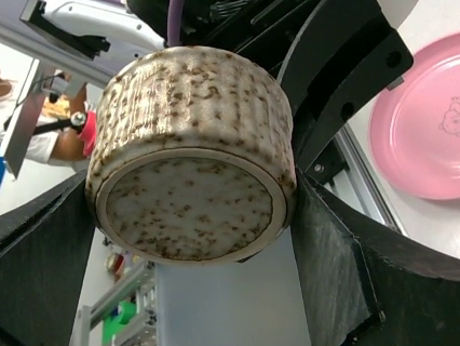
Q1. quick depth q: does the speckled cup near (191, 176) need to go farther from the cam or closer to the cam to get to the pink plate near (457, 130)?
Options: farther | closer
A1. farther

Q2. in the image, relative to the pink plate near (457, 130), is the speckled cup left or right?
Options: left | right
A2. left

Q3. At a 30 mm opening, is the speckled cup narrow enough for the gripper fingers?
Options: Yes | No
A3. No

